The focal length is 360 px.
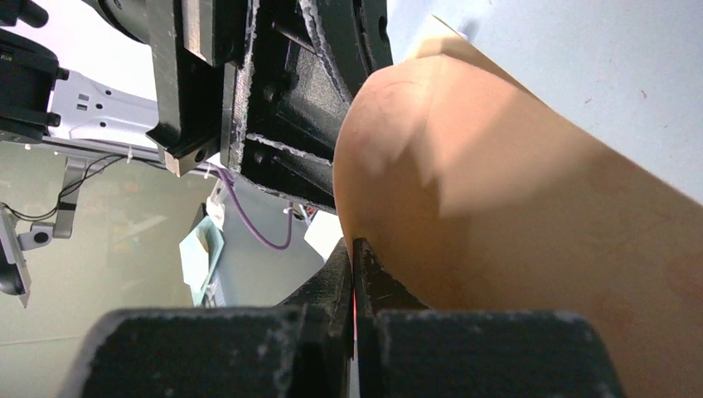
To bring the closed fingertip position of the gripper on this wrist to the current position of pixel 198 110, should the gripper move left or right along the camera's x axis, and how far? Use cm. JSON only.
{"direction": "left", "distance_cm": 5.2}

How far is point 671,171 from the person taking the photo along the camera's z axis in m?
0.252

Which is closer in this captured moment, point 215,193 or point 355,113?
point 355,113

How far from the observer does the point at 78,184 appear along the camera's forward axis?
711 mm

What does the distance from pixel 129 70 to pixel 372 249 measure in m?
0.721

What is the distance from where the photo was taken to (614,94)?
0.285 metres

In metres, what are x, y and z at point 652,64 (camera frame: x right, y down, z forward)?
(0.227, -0.104, 0.269)

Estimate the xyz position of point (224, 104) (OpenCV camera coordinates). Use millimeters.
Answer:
(-43, -32, 118)

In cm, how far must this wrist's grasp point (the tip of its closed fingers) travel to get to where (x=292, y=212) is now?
48.7

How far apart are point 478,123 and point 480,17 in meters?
0.346

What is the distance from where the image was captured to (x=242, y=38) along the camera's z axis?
3.89 inches

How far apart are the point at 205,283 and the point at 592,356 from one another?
3.105 ft

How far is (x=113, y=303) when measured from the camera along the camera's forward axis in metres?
1.403

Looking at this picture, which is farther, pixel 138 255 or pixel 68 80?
pixel 138 255

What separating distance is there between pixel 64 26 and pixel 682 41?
2.568 ft

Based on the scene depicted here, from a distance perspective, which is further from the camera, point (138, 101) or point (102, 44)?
point (102, 44)

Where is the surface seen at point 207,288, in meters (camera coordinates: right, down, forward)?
(-0.363, 0.219, 0.880)

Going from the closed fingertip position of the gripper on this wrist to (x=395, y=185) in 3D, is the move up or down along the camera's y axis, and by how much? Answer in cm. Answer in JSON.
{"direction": "up", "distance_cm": 2.2}

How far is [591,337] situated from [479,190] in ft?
0.298

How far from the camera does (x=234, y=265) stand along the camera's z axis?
2.587ft

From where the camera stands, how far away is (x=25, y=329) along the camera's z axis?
127.5 centimetres

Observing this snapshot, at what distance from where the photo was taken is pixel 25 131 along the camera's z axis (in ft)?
1.099

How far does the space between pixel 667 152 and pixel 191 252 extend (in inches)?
36.50

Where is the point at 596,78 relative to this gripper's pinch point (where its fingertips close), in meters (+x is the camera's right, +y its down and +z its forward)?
(0.204, -0.120, 0.147)

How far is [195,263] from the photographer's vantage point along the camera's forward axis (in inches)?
35.44

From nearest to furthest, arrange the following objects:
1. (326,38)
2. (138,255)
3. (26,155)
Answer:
(326,38), (26,155), (138,255)

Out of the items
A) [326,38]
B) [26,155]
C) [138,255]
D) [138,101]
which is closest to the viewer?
[326,38]
